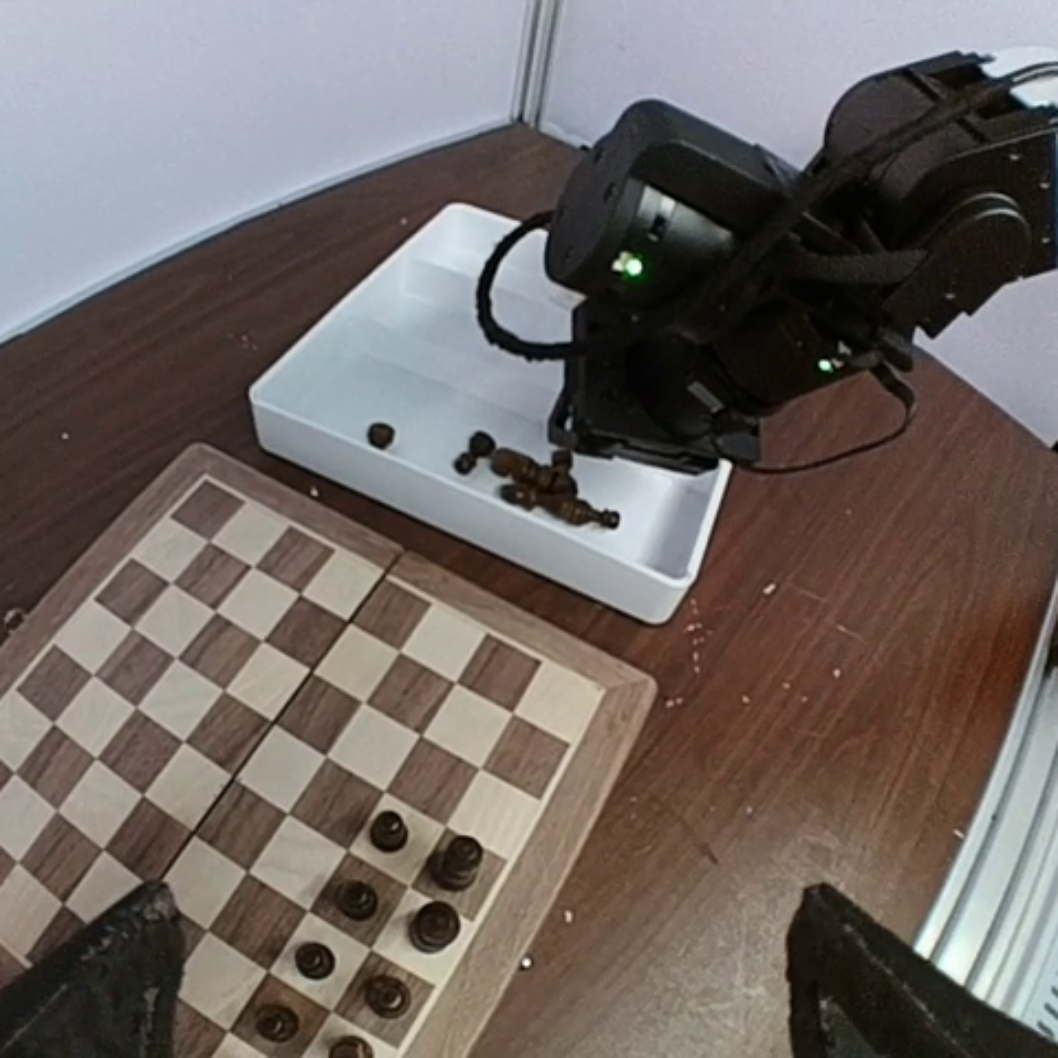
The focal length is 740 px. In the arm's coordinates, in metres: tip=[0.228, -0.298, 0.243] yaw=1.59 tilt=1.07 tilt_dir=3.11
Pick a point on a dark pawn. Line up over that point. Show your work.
Dark pawn: pixel (389, 827)
Spot straight below the gripper: (437, 999)
Error right in the picture: about -0.023 m
Error up in the picture: about 0.067 m
Picture right, in the arm's axes = (cos(yaw), sin(yaw)) = (cos(1.59), sin(1.59)) = (-0.019, 1.000)
Picture up, in the arm's axes = (-sin(yaw), cos(yaw)) = (-1.000, -0.019)
Move = error right * picture right + error up * picture up = -0.023 * (-0.019, 1.000) + 0.067 * (-1.000, -0.019) = (-0.067, -0.024) m
Goal = tip + move = (0.228, -0.298) + (-0.067, -0.024) = (0.161, -0.322) m
Length of the move = sqrt((-0.067)^2 + (-0.024)^2) = 0.071 m
Lined up already (within 0.02 m)? 0.071 >= 0.02, so no
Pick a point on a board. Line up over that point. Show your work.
Board: pixel (247, 677)
Spot straight below the gripper: (437, 999)
Error right in the picture: about -0.092 m
Error up in the picture: about 0.136 m
Picture right, in the arm's axes = (cos(yaw), sin(yaw)) = (cos(1.59), sin(1.59)) = (-0.019, 1.000)
Picture up, in the arm's axes = (-sin(yaw), cos(yaw)) = (-1.000, -0.019)
Move = error right * picture right + error up * picture up = -0.092 * (-0.019, 1.000) + 0.136 * (-1.000, -0.019) = (-0.134, -0.095) m
Goal = tip + move = (0.228, -0.298) + (-0.134, -0.095) = (0.094, -0.393) m
Length of the move = sqrt((-0.134)^2 + (-0.095)^2) = 0.164 m
Lined up already (within 0.02 m)? 0.164 >= 0.02, so no
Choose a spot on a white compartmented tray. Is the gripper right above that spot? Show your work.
White compartmented tray: pixel (400, 353)
Spot straight below the gripper: (437, 999)
Error right in the picture: about -0.043 m
Error up in the picture: about 0.390 m
Picture right, in the arm's axes = (cos(yaw), sin(yaw)) = (cos(1.59), sin(1.59)) = (-0.019, 1.000)
Picture up, in the arm's axes = (-sin(yaw), cos(yaw)) = (-1.000, -0.019)
Move = error right * picture right + error up * picture up = -0.043 * (-0.019, 1.000) + 0.390 * (-1.000, -0.019) = (-0.389, -0.050) m
Goal = tip + move = (0.228, -0.298) + (-0.389, -0.050) = (-0.161, -0.348) m
Length of the move = sqrt((-0.389)^2 + (-0.050)^2) = 0.392 m
Lined up (within 0.02 m)? 0.392 >= 0.02, so no
